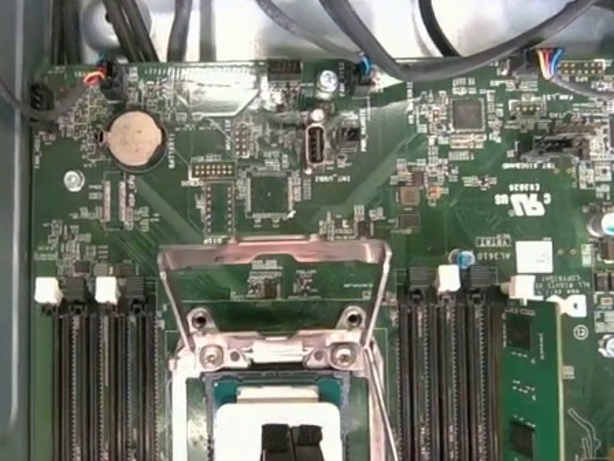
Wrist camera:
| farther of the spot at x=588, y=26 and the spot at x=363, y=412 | the spot at x=588, y=26 |
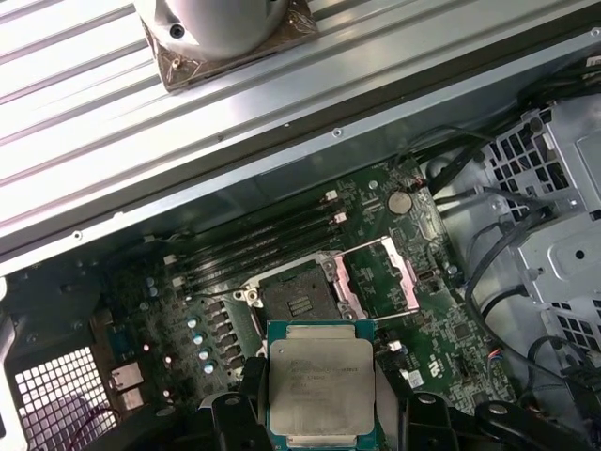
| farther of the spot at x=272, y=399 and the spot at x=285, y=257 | the spot at x=285, y=257 |
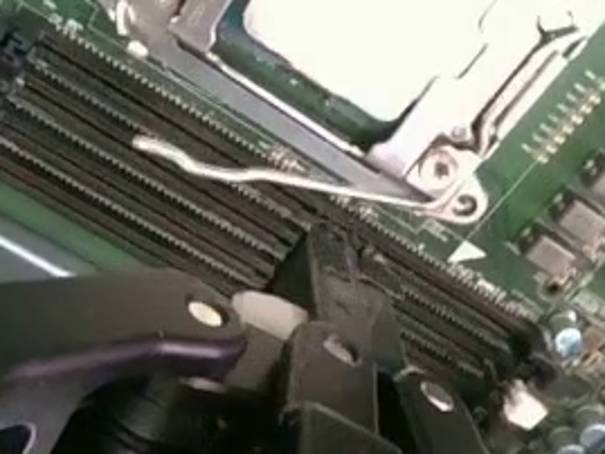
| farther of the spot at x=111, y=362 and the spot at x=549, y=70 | the spot at x=549, y=70 |
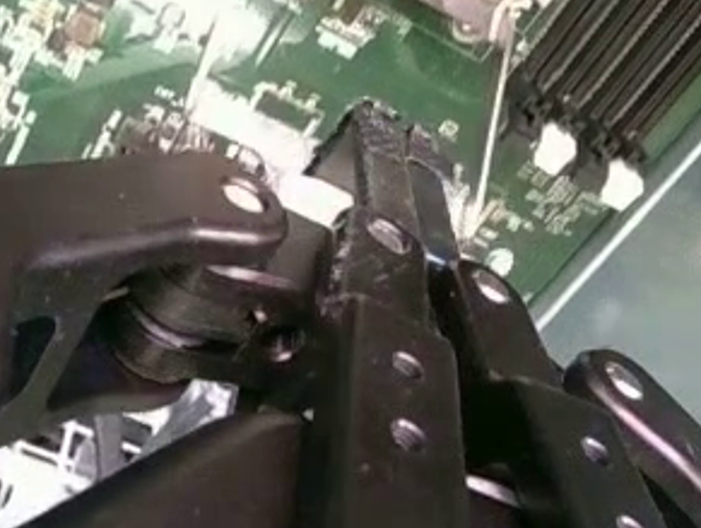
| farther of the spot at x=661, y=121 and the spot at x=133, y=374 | the spot at x=661, y=121 |
